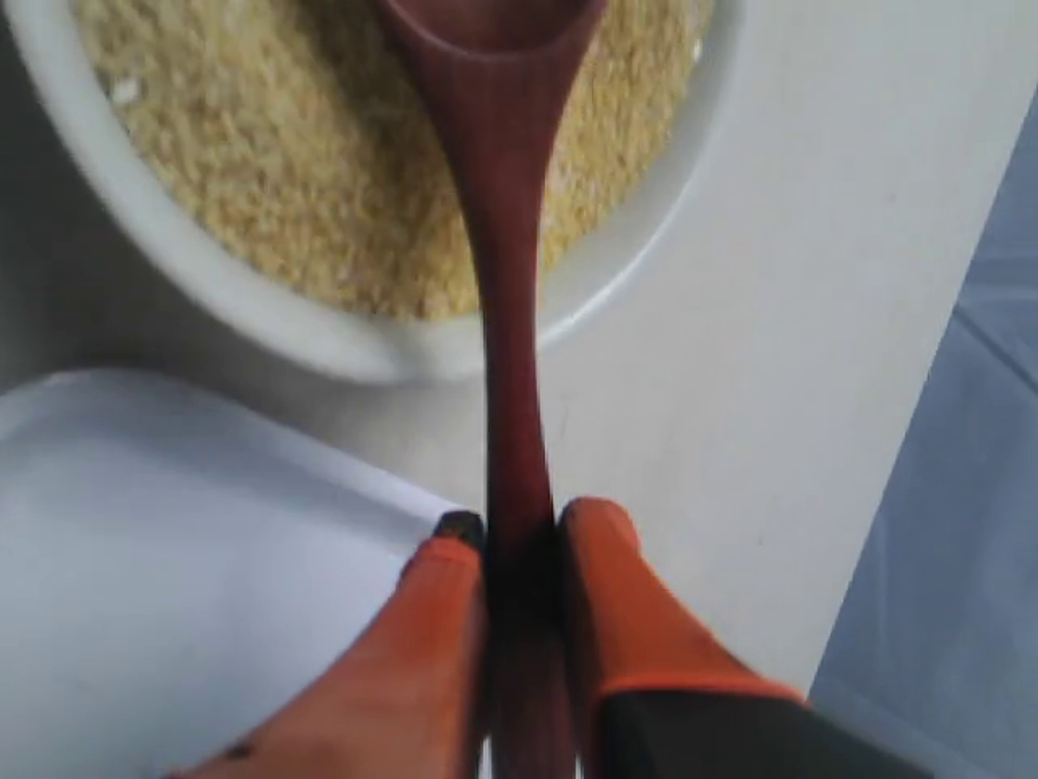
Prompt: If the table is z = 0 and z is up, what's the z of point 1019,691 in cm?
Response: 5.0 cm

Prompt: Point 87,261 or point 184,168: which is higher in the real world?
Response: point 184,168

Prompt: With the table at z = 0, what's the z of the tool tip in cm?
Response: 8.0 cm

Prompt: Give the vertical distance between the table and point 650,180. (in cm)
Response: 4.8 cm

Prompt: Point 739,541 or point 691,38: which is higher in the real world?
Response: point 691,38

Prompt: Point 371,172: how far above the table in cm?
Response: 5.1 cm

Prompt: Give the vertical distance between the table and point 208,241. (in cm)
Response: 5.4 cm

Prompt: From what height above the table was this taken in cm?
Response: 16.0 cm

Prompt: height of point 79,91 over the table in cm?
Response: 5.6 cm

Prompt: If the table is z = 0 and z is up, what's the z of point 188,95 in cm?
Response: 5.1 cm

